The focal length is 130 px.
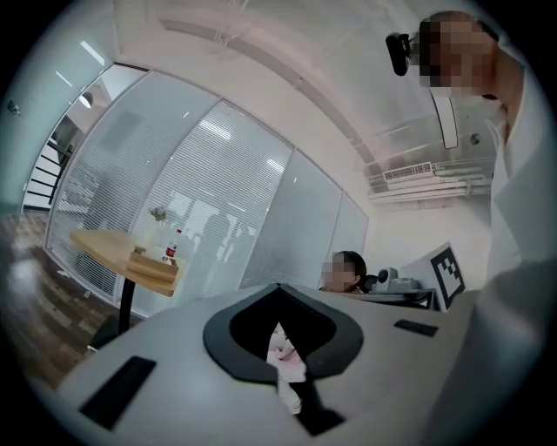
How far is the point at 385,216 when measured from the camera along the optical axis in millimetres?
2500

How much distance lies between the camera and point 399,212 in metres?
2.327

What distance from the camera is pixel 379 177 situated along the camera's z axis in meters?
2.468

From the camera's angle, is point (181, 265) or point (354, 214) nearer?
point (181, 265)

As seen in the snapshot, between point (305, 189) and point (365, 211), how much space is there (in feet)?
5.559

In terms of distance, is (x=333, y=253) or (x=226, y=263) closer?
(x=226, y=263)

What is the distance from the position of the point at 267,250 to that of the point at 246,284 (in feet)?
1.289

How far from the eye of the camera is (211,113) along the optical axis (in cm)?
105.3

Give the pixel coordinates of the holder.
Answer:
(155, 266)

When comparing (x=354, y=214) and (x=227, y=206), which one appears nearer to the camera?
(x=227, y=206)

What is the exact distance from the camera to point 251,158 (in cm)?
127.2

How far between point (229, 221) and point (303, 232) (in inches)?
33.55

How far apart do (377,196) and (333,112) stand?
194.9 centimetres

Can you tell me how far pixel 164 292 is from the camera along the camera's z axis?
0.409 meters

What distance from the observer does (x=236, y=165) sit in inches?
46.97

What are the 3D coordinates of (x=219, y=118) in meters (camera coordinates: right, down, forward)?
(-0.621, -1.081, 1.103)

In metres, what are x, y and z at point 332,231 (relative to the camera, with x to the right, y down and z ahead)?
(0.770, 0.140, 1.824)

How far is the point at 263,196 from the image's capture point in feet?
4.344
